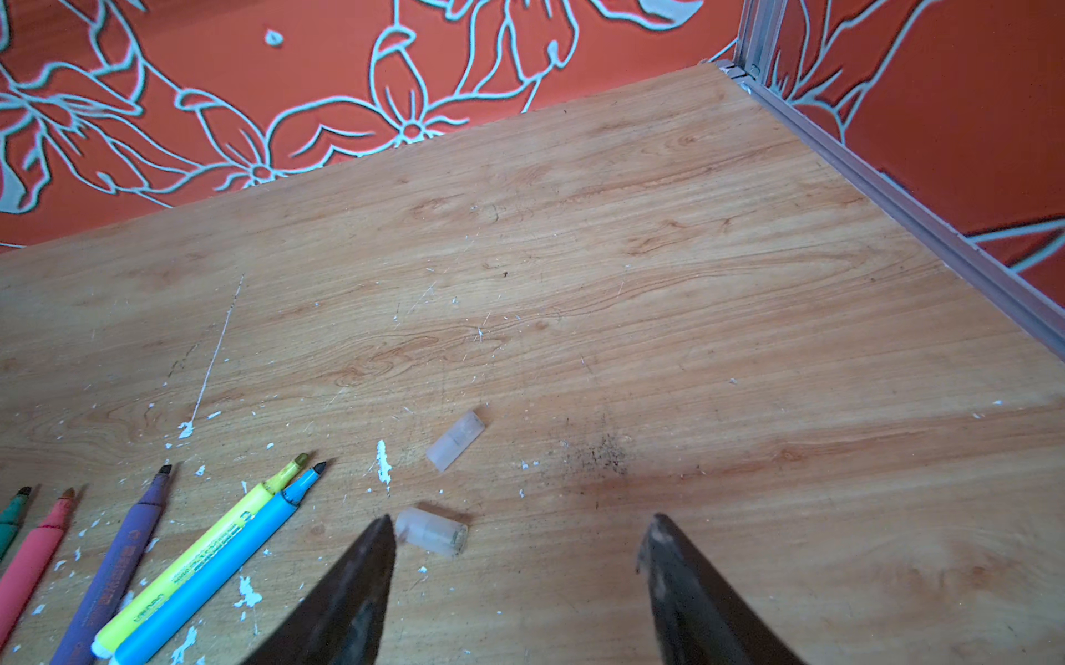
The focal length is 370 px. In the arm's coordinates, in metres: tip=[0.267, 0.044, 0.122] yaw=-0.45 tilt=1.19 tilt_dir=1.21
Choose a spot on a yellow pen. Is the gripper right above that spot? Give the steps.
Yellow pen: at (201, 553)
Spot straight below the gripper: (570, 594)
Gap right in the picture: about -0.205 m
Gap up in the picture: about 0.023 m
Picture right, in the arm's axes = (cos(yaw), sin(yaw)) = (cos(-0.45), sin(-0.45)) = (0.900, -0.435)
Picture up, in the arm's axes = (-sin(yaw), cos(yaw)) = (0.435, 0.900)
Move = gap right * picture right + gap up * picture up = -0.205 * (0.900, -0.435) + 0.023 * (0.435, 0.900) = (-0.174, 0.110) m
Goal = tip + move = (0.267, 0.044) + (-0.174, 0.110) = (0.093, 0.154) m
Distance to move = sqrt((-0.174)^2 + 0.110^2) = 0.206 m
Lined up (within 0.02 m)? 0.206 >= 0.02, so no
